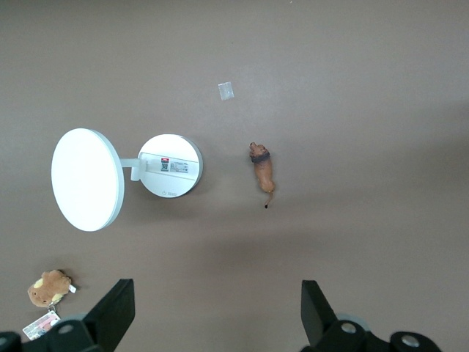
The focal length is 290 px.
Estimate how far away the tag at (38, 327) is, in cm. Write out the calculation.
True size ~ 7.7 cm
Edge pixels: (27, 335), (57, 316)
Size in the image = sqrt((57 - 27)**2 + (335 - 316)**2) = 36 px
Depth = focal length * true size / size in the image = 290 * 7.7 / 36 = 62.0 cm
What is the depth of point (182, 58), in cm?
52.7
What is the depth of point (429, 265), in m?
0.548
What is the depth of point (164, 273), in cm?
58.8
